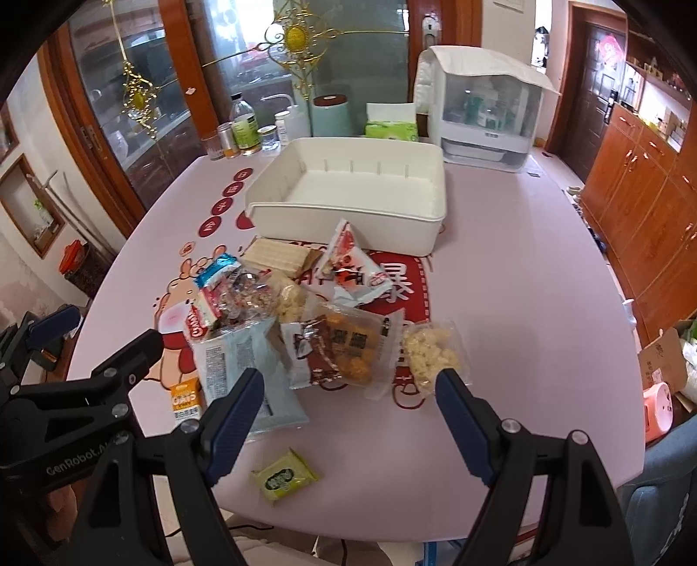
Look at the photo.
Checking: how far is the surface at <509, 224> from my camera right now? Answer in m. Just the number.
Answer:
0.423
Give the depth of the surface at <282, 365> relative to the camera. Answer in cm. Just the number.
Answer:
29.8
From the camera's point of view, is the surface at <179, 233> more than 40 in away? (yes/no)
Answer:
No
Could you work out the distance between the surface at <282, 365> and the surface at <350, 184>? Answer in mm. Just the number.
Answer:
383
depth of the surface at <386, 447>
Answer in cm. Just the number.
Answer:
25.4
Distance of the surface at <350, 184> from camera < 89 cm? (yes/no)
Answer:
Yes
